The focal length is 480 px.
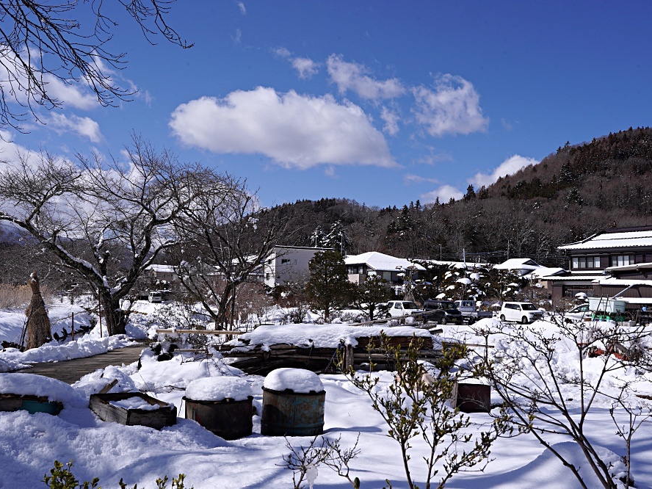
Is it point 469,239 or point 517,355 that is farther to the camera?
point 469,239

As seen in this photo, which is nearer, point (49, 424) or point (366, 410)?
point (49, 424)

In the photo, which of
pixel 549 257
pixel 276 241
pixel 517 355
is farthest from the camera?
pixel 549 257

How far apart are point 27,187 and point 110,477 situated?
15.5m

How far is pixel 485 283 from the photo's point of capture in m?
38.9

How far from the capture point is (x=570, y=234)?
78814mm

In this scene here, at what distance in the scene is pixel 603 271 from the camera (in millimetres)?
40584

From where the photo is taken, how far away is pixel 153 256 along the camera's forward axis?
19.0 meters

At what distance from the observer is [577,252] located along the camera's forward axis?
159ft

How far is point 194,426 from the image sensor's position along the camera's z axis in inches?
223

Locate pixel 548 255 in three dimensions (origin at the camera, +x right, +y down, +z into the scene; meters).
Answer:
(32.49, 1.57, 70.65)

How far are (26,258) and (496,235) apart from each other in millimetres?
72113

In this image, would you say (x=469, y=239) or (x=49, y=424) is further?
(x=469, y=239)

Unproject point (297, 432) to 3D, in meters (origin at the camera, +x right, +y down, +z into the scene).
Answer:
(-0.38, 2.55, 6.56)

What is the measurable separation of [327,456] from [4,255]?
114 feet

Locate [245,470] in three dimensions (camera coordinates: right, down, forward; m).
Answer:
(-0.72, 2.04, 4.37)

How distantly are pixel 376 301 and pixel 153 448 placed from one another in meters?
25.5

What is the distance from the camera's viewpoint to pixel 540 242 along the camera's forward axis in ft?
243

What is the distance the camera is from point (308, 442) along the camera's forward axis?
5.82 meters

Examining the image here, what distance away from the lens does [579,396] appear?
10.9 metres

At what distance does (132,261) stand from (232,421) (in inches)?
568

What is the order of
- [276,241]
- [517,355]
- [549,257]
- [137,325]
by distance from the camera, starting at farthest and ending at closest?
1. [549,257]
2. [137,325]
3. [276,241]
4. [517,355]

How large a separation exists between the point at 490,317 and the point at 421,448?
2524 centimetres
